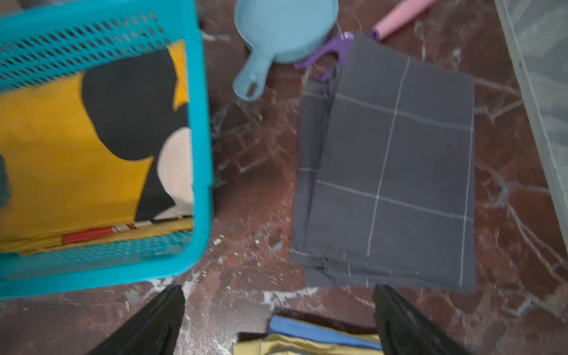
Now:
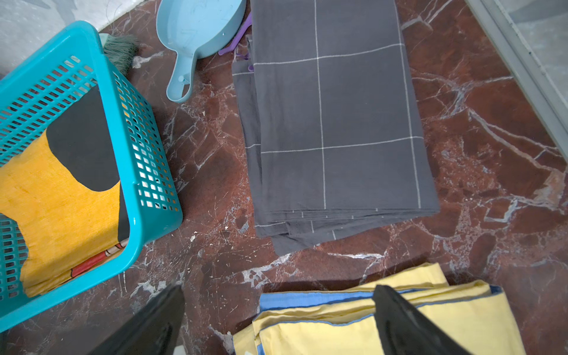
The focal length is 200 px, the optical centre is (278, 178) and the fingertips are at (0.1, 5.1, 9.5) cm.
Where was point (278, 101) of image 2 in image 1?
[348, 138]
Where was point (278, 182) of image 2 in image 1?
[327, 216]
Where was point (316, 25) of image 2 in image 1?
[402, 81]
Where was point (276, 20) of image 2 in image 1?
[369, 63]
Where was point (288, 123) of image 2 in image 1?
[351, 162]
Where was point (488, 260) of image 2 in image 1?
[497, 345]
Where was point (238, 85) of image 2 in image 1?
[305, 104]
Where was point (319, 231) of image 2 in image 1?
[355, 275]
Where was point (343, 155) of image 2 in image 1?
[396, 211]
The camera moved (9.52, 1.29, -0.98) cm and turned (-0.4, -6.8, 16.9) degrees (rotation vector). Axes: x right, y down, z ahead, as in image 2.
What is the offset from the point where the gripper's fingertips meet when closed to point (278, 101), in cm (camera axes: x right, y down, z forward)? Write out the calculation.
Match in image 1: (348, 138)
Lens distortion: small
With the camera's turn undone = (348, 138) rotated by (0.4, 6.8, -16.9) degrees = (360, 112)
Shift in x = 360 - 278 = 82 px
Pixels from centre = 360 - 278 = 82 px
Depth = (focal length · move right - pixels from centre · move ahead) / shift = (200 · 9.52 - 82 · (-0.98)) / 82 = (1904 - (-80.36)) / 82 = 1984.36 / 82 = 24.2 cm
Right of the camera ≈ 0.0 cm
Down from the camera ≈ -8.7 cm
From the fingertips = (right, down, depth) - fingertips = (0.0, -8.7, 24.2) - (0.1, 5.1, 9.5) = (-0.1, -13.8, 14.7) cm
Between the fingers? no
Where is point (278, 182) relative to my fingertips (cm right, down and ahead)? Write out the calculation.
Match in image 1: (327, 216)
Lens distortion: small
With the camera's turn undone = (327, 216) rotated by (0.4, 6.8, -16.9) degrees = (362, 196)
Shift in x = 362 - 278 = 84 px
Pixels from centre = 362 - 278 = 84 px
Depth = (focal length · move right - pixels from centre · move ahead) / shift = (200 · 9.52 - 84 · (-0.98)) / 84 = (1904 - (-82.32)) / 84 = 1986.32 / 84 = 23.6 cm
Right of the camera = (x - centre x) · depth / focal length = (278 - 278) · 23.6 / 200 = 0.0 cm
Down from the camera = (y - centre y) · depth / focal length = (182 - 178) · 23.6 / 200 = 0.5 cm
From the fingertips = (right, down, depth) - fingertips = (0.0, 0.5, 23.6) - (0.1, 5.1, 9.5) = (-0.1, -4.6, 14.1) cm
Between the fingers? no
